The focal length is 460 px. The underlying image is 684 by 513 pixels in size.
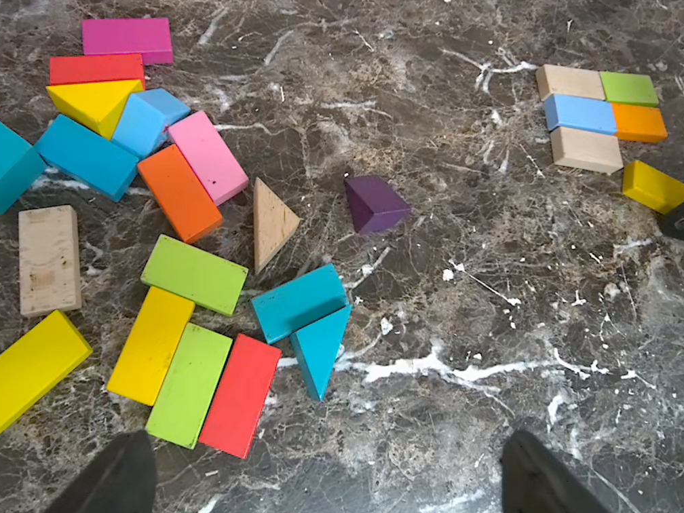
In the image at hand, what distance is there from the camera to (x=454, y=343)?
343 millimetres

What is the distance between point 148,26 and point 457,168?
0.865ft

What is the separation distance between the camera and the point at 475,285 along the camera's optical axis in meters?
0.358

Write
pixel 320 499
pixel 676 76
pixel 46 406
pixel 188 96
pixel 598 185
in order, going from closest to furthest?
1. pixel 46 406
2. pixel 320 499
3. pixel 188 96
4. pixel 598 185
5. pixel 676 76

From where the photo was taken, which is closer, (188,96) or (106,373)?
(106,373)

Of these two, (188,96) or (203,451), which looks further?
(188,96)

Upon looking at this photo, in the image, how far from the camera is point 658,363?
0.386 m

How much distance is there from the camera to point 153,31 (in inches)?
12.43

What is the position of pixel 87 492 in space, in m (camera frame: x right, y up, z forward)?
(-0.042, -0.036, 0.078)

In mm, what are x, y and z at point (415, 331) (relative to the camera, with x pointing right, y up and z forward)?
(51, -48, 336)

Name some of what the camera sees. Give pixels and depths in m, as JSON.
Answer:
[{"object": "loose building blocks", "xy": [193, 275], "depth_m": 0.288}]

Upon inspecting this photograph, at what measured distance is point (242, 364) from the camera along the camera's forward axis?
0.935ft

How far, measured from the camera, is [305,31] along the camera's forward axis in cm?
36.8

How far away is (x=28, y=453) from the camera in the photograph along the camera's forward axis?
26.0cm

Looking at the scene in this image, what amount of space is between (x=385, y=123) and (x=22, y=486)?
1.064ft

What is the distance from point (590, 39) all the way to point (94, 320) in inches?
20.04

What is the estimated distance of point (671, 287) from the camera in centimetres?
40.8

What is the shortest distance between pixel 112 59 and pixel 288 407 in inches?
10.02
